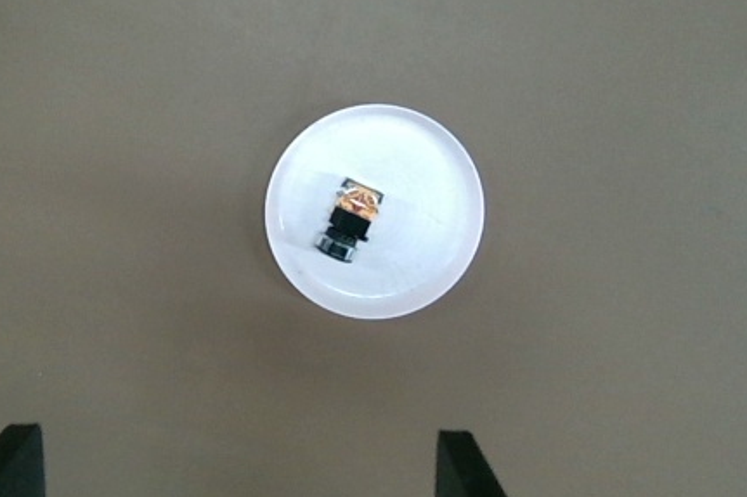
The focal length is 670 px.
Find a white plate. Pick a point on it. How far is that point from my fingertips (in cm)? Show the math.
Where the fingertips would meet: at (246, 446), depth ≈ 16.4 cm
White plate: at (418, 250), depth ≈ 58.6 cm
Ahead = object depth - fingertip depth = 58.6 - 16.4 = 42.2 cm
Right of the fingertips ≈ 12.3 cm
Down from the fingertips ≈ -1.8 cm
Straight-line distance = √(ahead² + right² + down²) = √(42.2² + 12.3² + (-1.8)²) = 44.0 cm
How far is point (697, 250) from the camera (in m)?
0.58
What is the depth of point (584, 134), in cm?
57.0
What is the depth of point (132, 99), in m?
0.57
